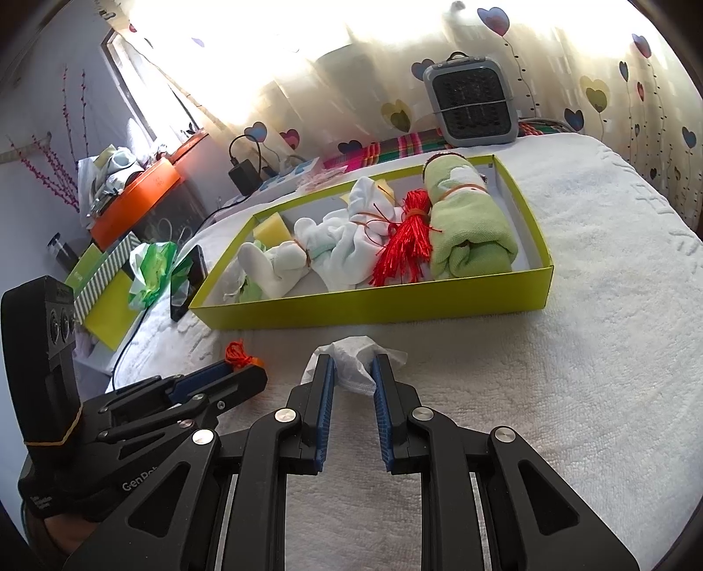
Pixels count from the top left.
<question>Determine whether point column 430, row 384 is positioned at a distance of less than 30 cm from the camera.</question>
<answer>Yes.</answer>
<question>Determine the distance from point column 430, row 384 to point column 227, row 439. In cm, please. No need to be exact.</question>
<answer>10</answer>
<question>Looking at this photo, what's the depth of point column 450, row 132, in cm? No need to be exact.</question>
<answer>31</answer>
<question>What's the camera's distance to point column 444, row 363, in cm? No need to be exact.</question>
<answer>13</answer>
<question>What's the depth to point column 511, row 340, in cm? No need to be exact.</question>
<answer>13</answer>
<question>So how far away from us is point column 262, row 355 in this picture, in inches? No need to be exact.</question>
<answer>8</answer>
